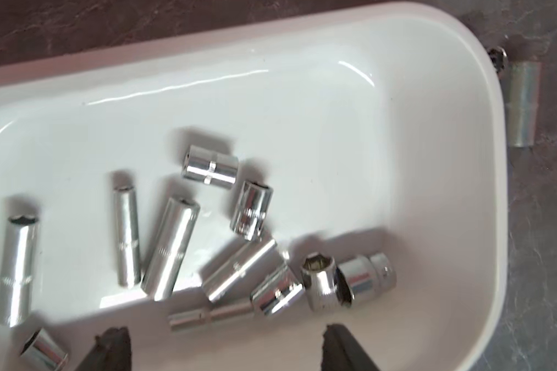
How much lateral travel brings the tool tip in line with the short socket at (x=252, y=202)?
Right 14 mm
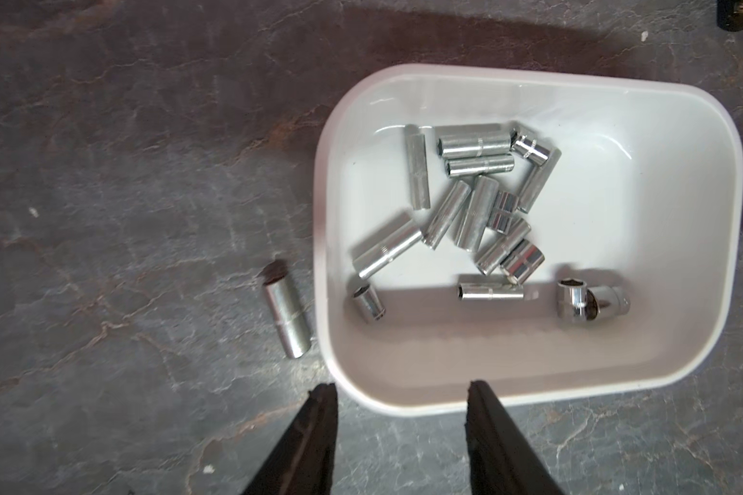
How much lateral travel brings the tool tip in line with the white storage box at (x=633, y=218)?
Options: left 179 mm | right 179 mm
right 179 mm
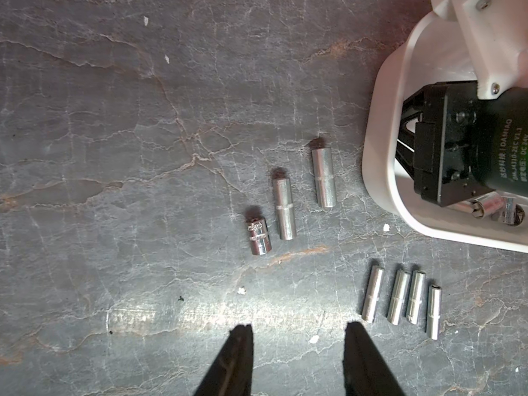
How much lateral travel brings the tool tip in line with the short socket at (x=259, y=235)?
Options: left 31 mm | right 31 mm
left 31 mm
